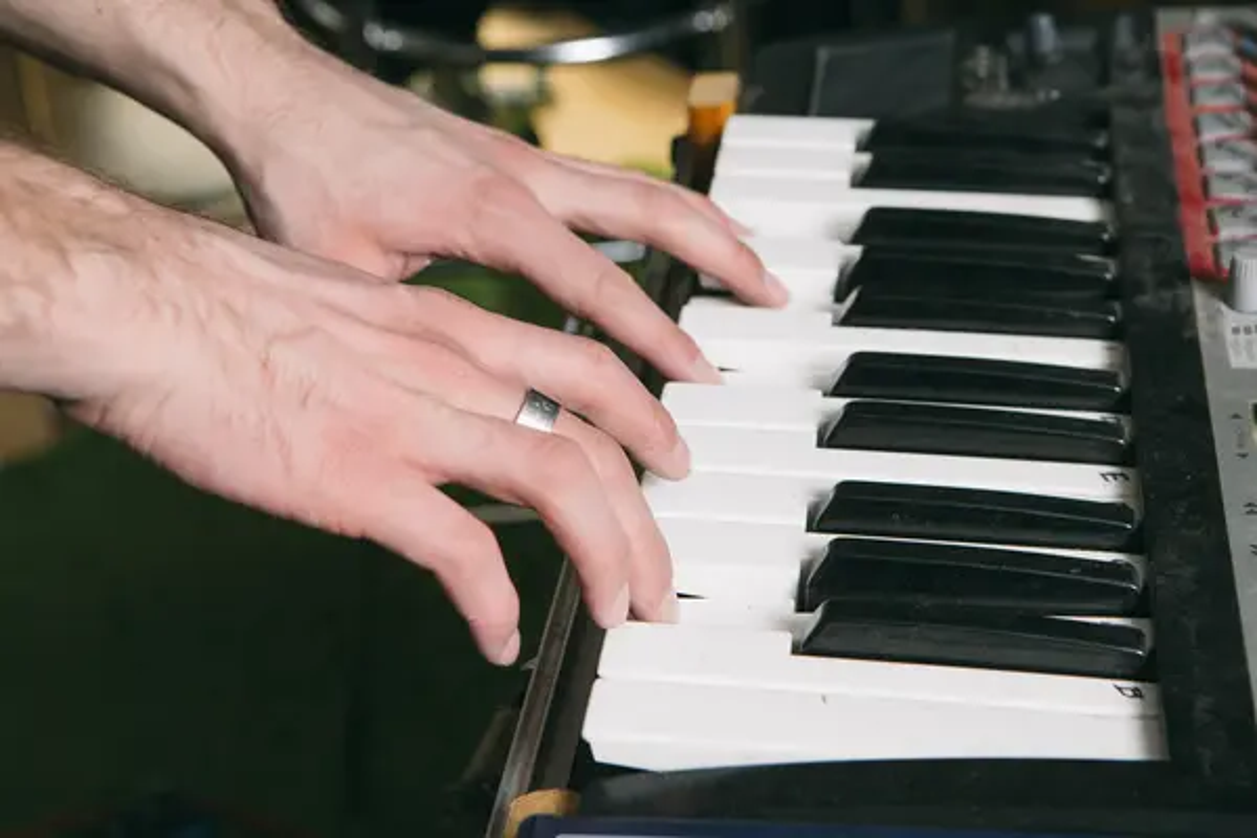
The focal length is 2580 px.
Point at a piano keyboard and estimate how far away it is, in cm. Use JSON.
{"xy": [899, 468], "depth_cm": 72.4}
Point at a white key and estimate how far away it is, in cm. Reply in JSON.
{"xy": [836, 730], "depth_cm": 63.5}
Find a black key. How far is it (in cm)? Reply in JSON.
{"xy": [979, 640], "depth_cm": 65.9}
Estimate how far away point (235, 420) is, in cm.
65.8
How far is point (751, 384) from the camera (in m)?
0.767
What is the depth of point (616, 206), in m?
0.809
